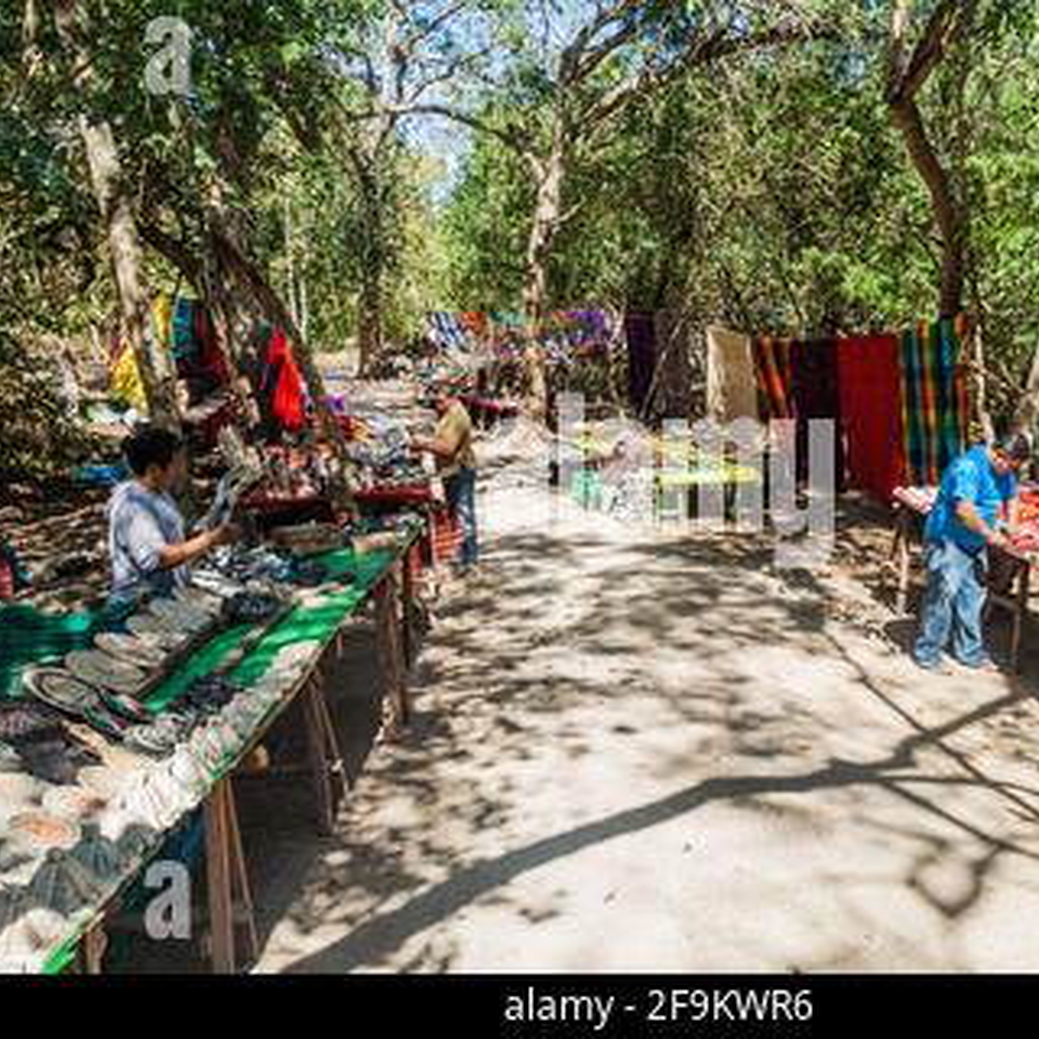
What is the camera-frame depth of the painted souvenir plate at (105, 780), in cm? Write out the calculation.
Opposite edges: (77, 775), (129, 780)
True size across the line of sight ≈ 15.1 cm
Size in the image = √((129 − 77)² + (780 − 775)²) = 52 px
Focal length ≈ 1140 px
Depth = focal length × true size / size in the image = 1140 × 15.1 / 52 = 331.0 cm
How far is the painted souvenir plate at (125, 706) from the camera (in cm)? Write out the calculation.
Opposite edges: (106, 696), (151, 720)
True size across the line of sight ≈ 17.3 cm
Size in the image = √((151 − 106)² + (720 − 696)²) = 51 px
Depth = focal length × true size / size in the image = 1140 × 17.3 / 51 = 386.7 cm
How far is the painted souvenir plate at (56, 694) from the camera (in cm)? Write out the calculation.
Opposite edges: (26, 668), (91, 710)
True size across the line of sight ≈ 25.2 cm
Size in the image = √((91 − 26)² + (710 − 668)²) = 77 px
Depth = focal length × true size / size in the image = 1140 × 25.2 / 77 = 373.1 cm
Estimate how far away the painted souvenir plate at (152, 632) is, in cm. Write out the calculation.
Opposite edges: (126, 627), (185, 635)
True size across the line of sight ≈ 23.9 cm
Size in the image = √((185 − 126)² + (635 − 627)²) = 60 px
Depth = focal length × true size / size in the image = 1140 × 23.9 / 60 = 454.1 cm
